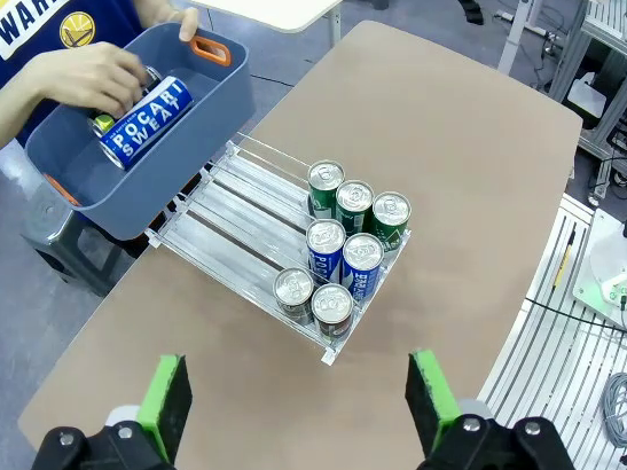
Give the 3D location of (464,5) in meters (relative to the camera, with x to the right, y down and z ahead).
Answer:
(0.964, -1.439, 2.202)

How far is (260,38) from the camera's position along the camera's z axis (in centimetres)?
226.3

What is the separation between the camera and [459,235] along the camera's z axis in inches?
26.56

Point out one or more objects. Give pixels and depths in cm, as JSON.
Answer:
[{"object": "dispenser", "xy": [238, 202], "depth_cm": 71.8}, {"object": "bench", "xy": [448, 126], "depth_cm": 77.8}]

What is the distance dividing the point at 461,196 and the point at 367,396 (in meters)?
0.381

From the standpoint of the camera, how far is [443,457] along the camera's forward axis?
8.8cm

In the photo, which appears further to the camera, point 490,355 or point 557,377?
point 557,377

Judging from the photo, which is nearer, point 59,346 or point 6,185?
point 59,346

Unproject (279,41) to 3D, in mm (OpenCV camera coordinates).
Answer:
(-195, -1132, 2238)

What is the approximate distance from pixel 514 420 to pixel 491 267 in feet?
0.972

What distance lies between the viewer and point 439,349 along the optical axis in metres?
0.594

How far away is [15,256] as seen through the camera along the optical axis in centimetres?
168.1

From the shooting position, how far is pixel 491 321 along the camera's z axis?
0.606m

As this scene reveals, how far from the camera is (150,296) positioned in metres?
0.654

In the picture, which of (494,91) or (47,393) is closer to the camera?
(47,393)

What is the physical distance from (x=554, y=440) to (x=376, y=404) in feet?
1.697

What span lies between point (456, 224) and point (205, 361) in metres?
0.472

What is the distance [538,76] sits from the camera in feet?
6.614
